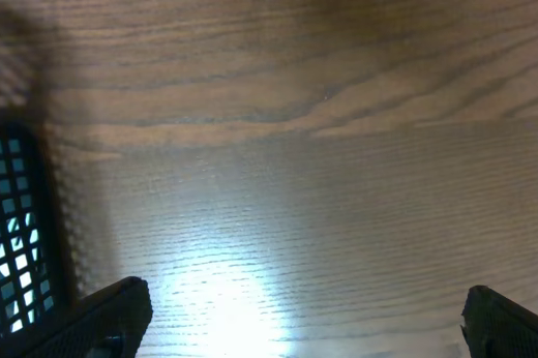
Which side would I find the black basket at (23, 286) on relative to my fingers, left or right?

left

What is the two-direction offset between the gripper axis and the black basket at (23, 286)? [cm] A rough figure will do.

18 cm left, 8 cm down

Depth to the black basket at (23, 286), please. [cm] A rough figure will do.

around 22 cm

